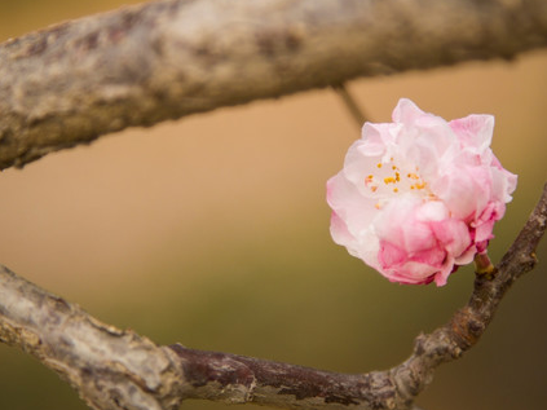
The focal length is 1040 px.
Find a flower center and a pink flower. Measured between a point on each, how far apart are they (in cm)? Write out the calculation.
Flower center: at (396, 183), depth ≈ 18.6 cm
Pink flower: at (419, 194), depth ≈ 18.4 cm
Gap in the image plane ≈ 0.4 cm
Depth gap = 18.6 - 18.4 = 0.2 cm
Total distance = sqrt(gap in the image plane^2 + depth gap^2) = sqrt(0.4^2 + 0.2^2) = 0.4 cm
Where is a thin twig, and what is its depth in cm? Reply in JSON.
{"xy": [510, 263], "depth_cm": 19.1}
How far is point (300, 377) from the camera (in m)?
0.189
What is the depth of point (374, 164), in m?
0.189
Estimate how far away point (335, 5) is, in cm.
15.2
